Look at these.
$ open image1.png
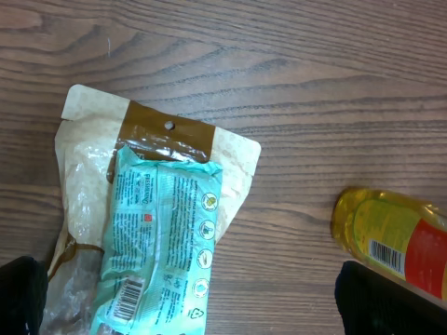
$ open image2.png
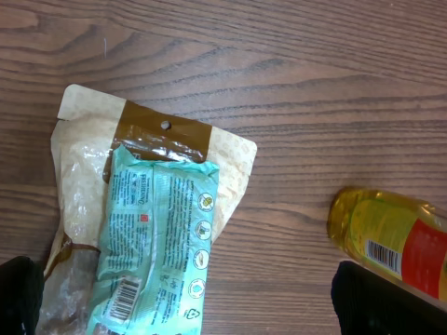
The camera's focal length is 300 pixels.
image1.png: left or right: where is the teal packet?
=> left
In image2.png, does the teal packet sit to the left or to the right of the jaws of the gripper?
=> left
